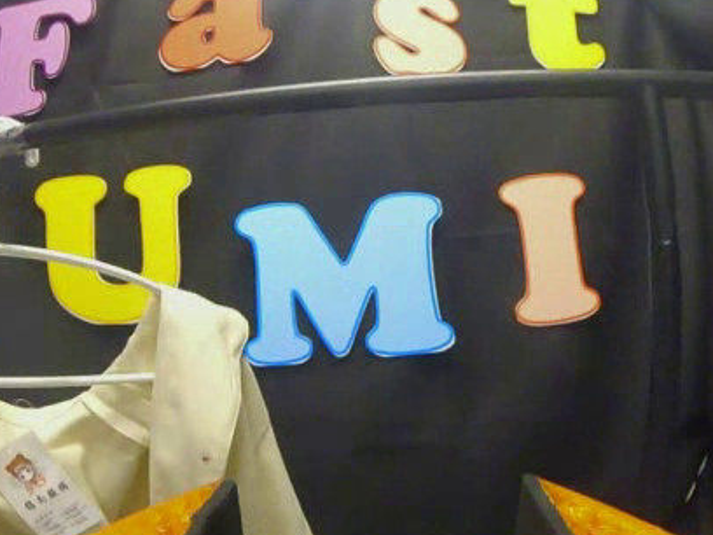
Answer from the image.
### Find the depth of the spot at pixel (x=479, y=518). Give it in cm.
93.2cm

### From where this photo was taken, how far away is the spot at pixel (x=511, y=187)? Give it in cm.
93.5cm

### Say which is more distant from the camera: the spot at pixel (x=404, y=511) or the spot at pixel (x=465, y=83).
the spot at pixel (x=404, y=511)

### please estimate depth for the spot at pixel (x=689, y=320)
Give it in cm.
87.0cm

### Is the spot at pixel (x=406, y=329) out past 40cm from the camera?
yes

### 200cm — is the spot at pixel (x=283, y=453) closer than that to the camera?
yes

